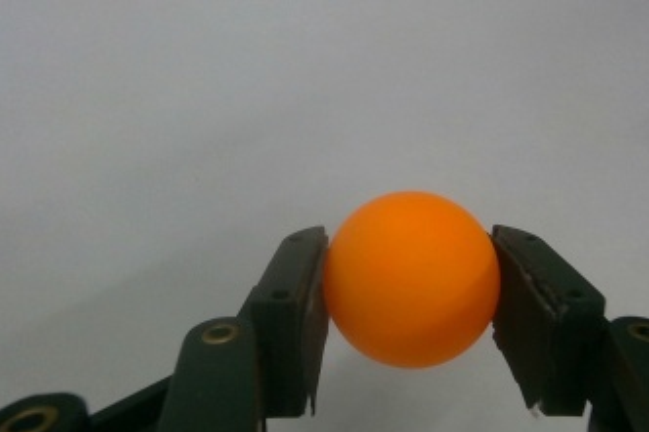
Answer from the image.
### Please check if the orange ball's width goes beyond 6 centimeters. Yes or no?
no

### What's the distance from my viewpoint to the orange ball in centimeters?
Seen from the camera, the orange ball lies at a depth of 7.2 centimeters.

